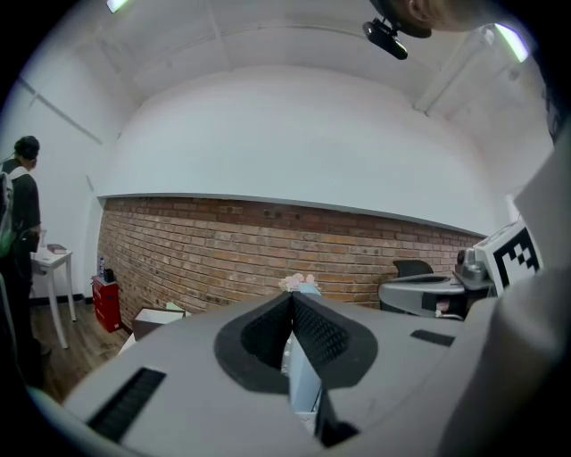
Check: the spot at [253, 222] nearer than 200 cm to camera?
Yes.
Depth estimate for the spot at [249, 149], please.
About 72.6 cm.
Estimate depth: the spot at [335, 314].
About 6.9 cm.
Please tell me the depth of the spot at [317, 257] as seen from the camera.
About 76.5 cm.
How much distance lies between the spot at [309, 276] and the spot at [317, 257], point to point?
About 16.1 cm.
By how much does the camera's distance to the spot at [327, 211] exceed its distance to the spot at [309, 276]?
About 17.6 cm.
